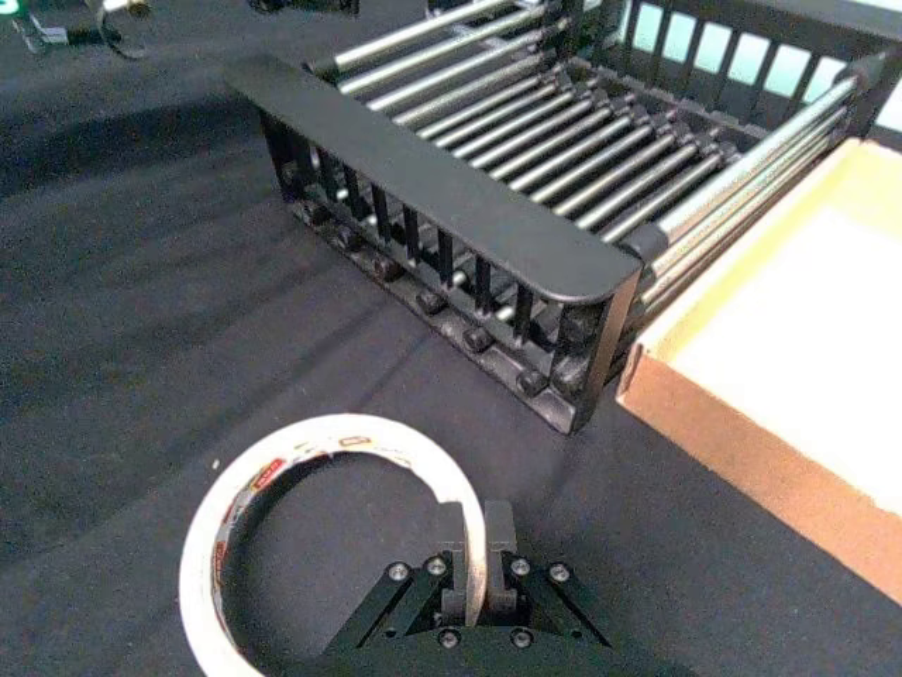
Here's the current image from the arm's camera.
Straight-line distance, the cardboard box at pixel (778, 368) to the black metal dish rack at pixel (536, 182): 0.162 meters.
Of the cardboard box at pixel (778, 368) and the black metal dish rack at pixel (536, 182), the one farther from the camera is the black metal dish rack.
